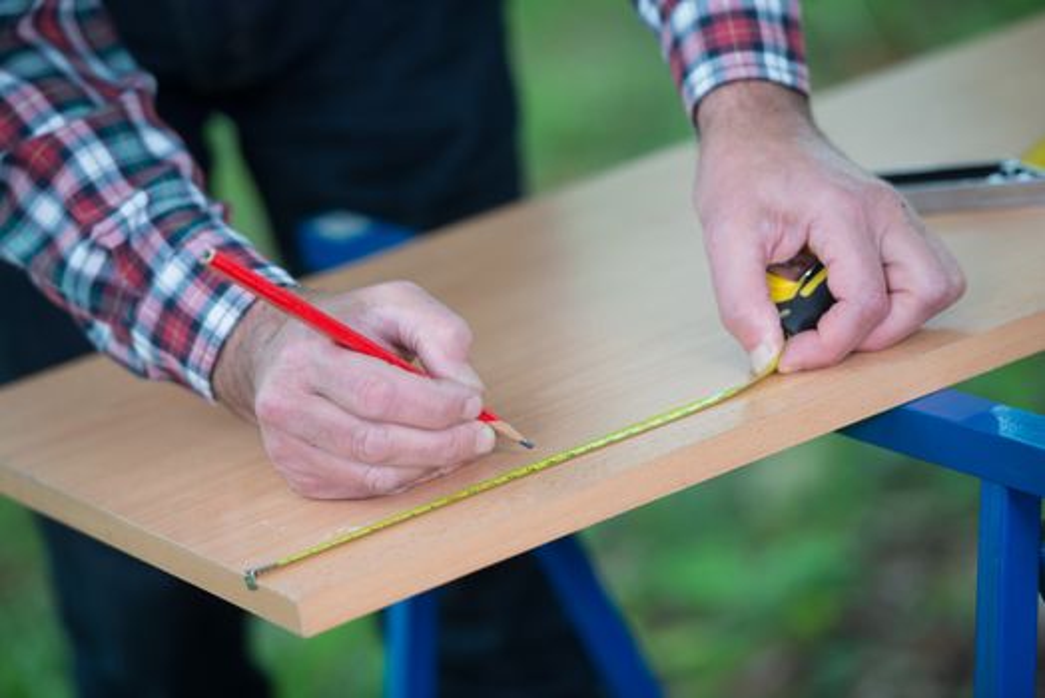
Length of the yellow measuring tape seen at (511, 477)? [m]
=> About 0.258 m, I think.
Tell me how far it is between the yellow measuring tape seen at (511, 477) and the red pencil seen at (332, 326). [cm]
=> They're about 10.6 cm apart.
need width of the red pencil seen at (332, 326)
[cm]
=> Probably around 0.9 cm.
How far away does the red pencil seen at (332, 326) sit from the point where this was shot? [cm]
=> About 122.4 cm from the camera.
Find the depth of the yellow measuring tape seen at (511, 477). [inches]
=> That's 47.9 in.
